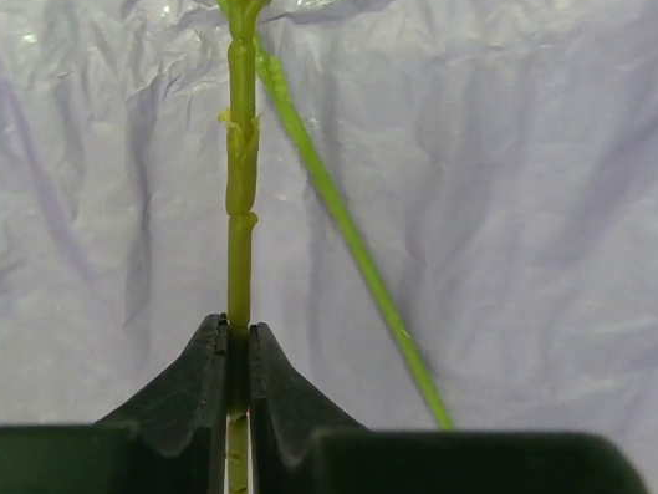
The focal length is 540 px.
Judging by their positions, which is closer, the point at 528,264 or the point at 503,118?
the point at 503,118

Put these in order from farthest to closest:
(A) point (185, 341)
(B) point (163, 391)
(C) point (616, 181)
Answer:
(A) point (185, 341) → (C) point (616, 181) → (B) point (163, 391)

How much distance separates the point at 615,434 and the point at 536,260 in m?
0.09

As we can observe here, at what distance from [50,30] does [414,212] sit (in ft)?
0.40

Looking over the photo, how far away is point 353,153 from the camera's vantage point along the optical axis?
6.56 inches

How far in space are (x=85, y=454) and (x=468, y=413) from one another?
203 mm

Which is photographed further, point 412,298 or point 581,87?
point 412,298

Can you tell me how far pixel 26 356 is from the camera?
19.2 cm

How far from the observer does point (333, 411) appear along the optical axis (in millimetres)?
85

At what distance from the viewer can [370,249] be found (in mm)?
181

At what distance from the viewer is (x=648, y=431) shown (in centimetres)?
21.8

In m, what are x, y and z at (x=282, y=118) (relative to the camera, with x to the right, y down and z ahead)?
(-0.014, -0.038, 0.161)

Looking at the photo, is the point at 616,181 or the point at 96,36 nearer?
the point at 96,36

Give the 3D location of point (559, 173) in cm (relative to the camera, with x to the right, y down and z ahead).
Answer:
(6.7, -2.2, 17.2)

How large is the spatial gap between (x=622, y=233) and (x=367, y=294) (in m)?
0.08

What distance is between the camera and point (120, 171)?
0.16 m

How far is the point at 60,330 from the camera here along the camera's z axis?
18.9 centimetres

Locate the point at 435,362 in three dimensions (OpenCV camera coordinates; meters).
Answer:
(0.038, 0.042, 0.203)

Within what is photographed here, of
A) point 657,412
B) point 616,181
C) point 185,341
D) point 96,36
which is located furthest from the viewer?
point 657,412

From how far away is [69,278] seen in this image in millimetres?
179

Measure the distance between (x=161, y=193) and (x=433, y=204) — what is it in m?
0.09

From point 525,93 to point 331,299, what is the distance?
86mm

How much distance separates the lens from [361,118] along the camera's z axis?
0.532 feet
